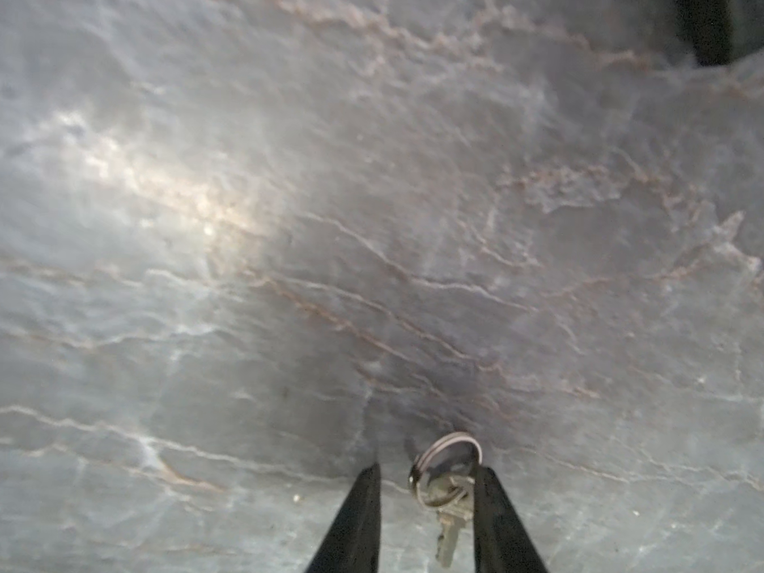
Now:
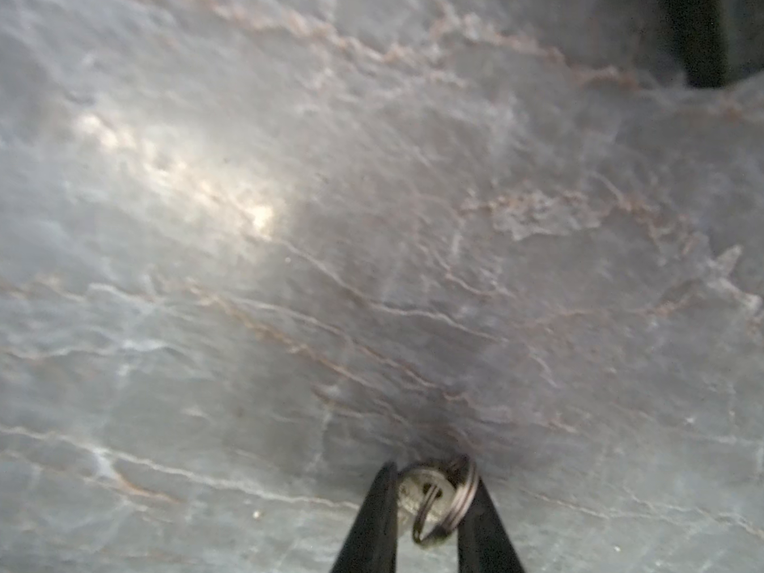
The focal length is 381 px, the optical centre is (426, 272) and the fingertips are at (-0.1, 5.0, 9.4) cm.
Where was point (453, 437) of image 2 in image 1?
[486, 408]
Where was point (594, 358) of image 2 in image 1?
[615, 323]
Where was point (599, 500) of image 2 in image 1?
[620, 464]
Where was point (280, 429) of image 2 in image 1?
[323, 409]
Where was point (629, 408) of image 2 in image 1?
[647, 371]
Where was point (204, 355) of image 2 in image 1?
[253, 337]
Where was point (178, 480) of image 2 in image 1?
[222, 466]
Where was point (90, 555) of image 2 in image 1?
[129, 551]
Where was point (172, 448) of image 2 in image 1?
[217, 433]
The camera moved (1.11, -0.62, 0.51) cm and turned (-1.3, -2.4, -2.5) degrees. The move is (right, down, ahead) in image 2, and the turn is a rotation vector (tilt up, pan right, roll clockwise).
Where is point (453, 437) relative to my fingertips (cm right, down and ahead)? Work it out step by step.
Match in image 1: (486, 408)
Lens distortion: small
With the camera's turn undone = (486, 408) rotated by (1.3, 2.4, 2.5) degrees = (496, 402)
Disparity in x = 496 − 453 = 43 px
Pixels from centre = 496 − 426 = 70 px
Depth = (focal length × move right − pixels from centre × move ahead) / disparity = (381 × 1.11 − 70 × 0.51) / 43 = (422.91 − 35.7) / 43 = 387.21 / 43 = 9.0 cm
Right of the camera ≈ 0.7 cm
Down from the camera ≈ 3.6 cm
Offset = (right, down, depth) − fingertips = (0.7, 3.6, 9.0) − (-0.1, 5.0, 9.4) = (0.8, -1.4, -0.4) cm
Would the fingertips close on that exact spot? maybe
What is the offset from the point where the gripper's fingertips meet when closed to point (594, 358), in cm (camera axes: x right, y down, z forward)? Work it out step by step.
Match in image 1: (615, 323)
Lens distortion: small
With the camera's turn undone = (615, 323) rotated by (1.3, 2.4, 2.5) degrees = (632, 324)
Disparity in x = 632 − 594 = 38 px
Pixels from centre = 632 − 426 = 206 px
Depth = (focal length × move right − pixels from centre × move ahead) / disparity = (381 × 1.11 − 206 × 0.51) / 38 = (422.91 − 105.06) / 38 = 317.85 / 38 = 8.4 cm
Right of the camera = (x − centre x) × depth / focal length = (594 − 426) × 8.4 / 381 = 3.7 cm
Down from the camera = (y − centre y) × depth / focal length = (358 − 272) × 8.4 / 381 = 1.9 cm
Offset = (right, down, depth) − fingertips = (3.7, 1.9, 8.4) − (-0.1, 5.0, 9.4) = (3.8, -3.1, -1.0) cm
Would the fingertips close on that exact spot? no
